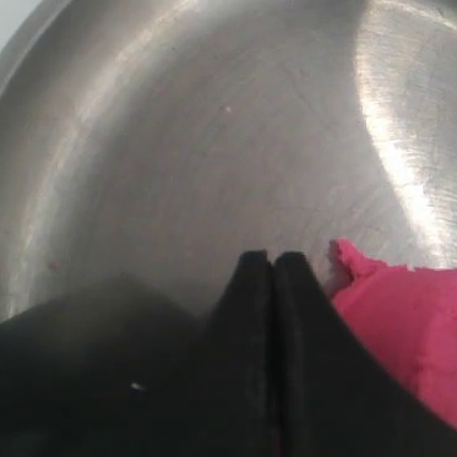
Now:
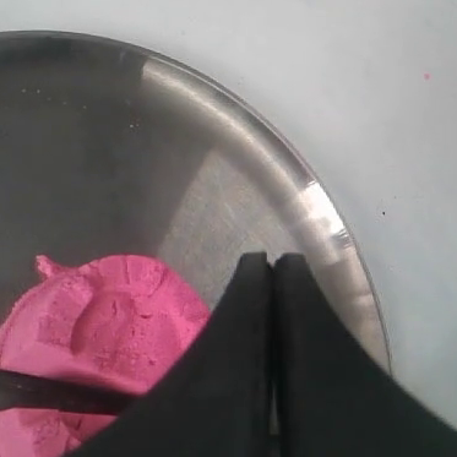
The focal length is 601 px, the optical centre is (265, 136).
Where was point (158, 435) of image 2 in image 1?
on the gripper
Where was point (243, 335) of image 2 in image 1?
on the gripper
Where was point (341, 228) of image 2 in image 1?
out of view
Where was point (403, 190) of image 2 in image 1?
out of view
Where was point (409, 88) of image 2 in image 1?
out of view
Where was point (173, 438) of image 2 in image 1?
on the gripper
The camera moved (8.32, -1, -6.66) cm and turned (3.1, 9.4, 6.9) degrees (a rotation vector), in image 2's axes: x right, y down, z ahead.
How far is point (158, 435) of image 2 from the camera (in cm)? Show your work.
Match in image 1: it moves with the camera, so can't triangulate
Depth ~ 6.2 cm
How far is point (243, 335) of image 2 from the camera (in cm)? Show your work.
Match in image 1: it moves with the camera, so can't triangulate
Depth ~ 8.5 cm
